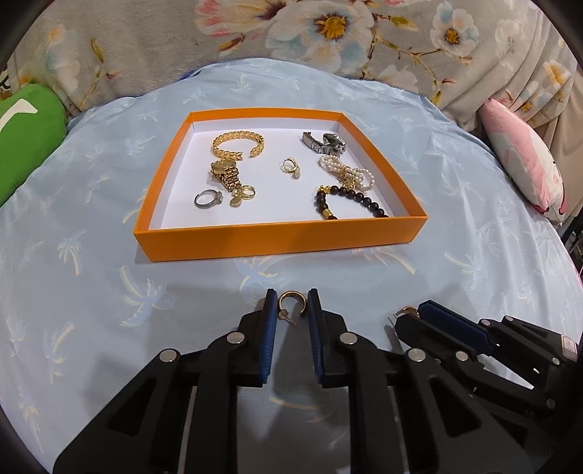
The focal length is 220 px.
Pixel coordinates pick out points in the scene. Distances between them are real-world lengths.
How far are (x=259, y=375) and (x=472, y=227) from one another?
26.6 cm

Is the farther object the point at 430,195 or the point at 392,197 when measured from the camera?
the point at 430,195

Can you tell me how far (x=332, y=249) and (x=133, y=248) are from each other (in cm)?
14.9

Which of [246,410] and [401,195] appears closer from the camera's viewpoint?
[246,410]

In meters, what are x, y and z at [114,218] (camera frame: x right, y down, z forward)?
(-0.155, -0.016, 0.152)

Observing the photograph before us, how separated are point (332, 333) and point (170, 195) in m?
0.17

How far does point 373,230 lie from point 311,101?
0.27 m

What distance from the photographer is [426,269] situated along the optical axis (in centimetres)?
15.6

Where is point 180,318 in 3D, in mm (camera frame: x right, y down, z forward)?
(-65, 47, 113)

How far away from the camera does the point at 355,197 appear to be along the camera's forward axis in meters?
0.20

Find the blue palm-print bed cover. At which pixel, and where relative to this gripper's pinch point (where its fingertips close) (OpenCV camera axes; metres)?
(473, 204), offset (0.260, -0.082, 0.109)

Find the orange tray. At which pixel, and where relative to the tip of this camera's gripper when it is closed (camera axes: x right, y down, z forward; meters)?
[280, 239], offset (-0.006, -0.033, 0.006)

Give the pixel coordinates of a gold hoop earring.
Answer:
(290, 305)

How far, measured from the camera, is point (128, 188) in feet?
0.58

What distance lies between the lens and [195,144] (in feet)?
0.77

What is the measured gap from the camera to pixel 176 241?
12.1 cm

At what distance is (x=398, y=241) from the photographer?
0.17m

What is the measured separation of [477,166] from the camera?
34.5 centimetres

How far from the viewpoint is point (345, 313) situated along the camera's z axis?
0.419ft

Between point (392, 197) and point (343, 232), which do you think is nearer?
point (343, 232)
